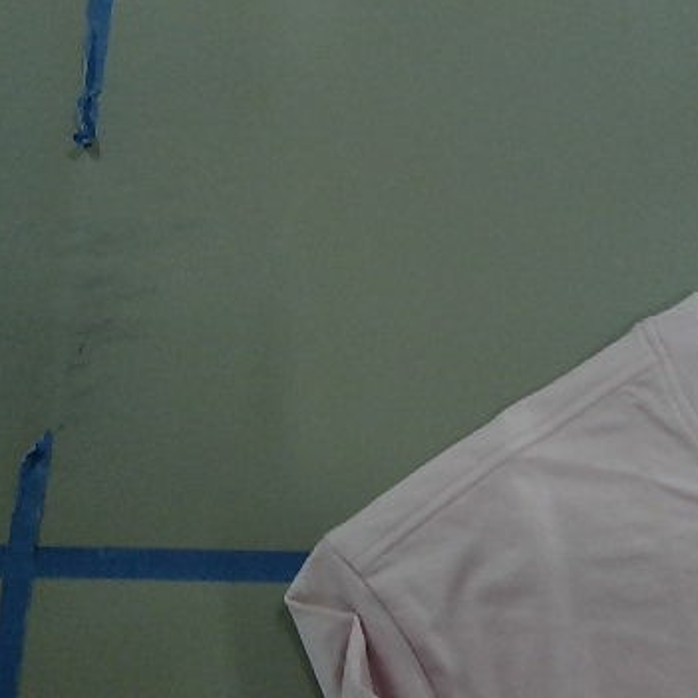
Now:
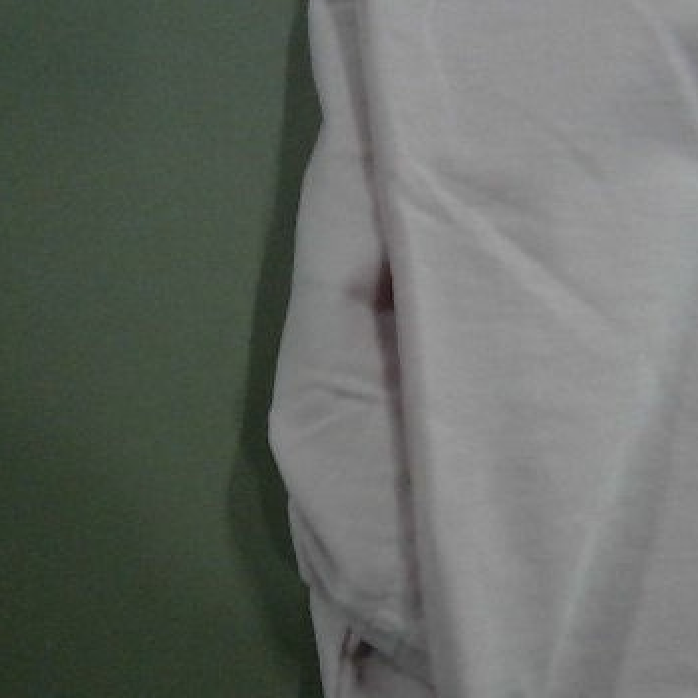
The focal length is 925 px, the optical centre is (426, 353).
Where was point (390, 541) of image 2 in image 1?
out of view
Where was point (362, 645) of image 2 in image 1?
out of view
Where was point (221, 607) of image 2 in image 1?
out of view
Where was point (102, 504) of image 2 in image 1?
out of view
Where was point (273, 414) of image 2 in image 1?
out of view
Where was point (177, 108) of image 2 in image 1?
out of view
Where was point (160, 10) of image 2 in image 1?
out of view
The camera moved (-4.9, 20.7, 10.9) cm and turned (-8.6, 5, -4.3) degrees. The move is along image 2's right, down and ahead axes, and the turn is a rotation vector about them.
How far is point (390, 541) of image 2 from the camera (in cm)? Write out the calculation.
Match in image 1: out of view, so can't triangulate
Depth: about 15.6 cm
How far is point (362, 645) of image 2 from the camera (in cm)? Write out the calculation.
Match in image 1: out of view, so can't triangulate
Depth: about 15.5 cm
